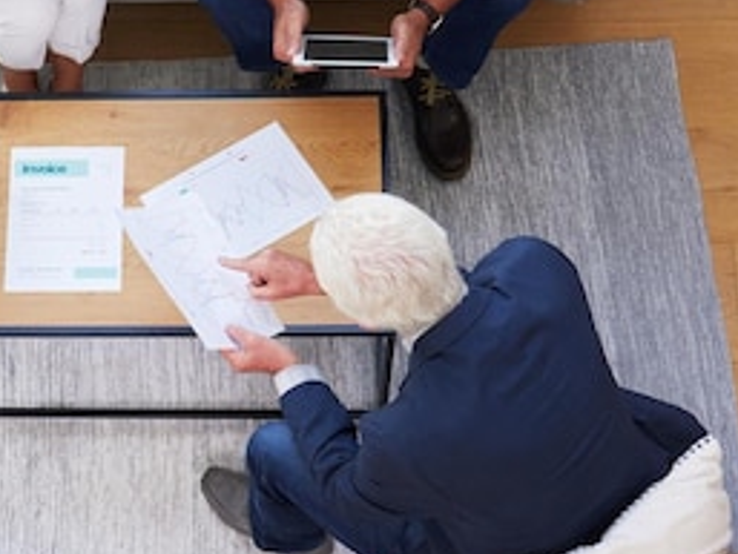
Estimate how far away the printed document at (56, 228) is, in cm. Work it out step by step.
Edge pixels: (64, 146), (64, 293)
Physical size ≈ 22.9 cm
Size in the image = 293 − 146 = 147 px
Focal length ≈ 1920 px
Distance from the camera = focal length × physical size ÷ size in the image = 1920 × 22.9 ÷ 147 = 299.1 cm
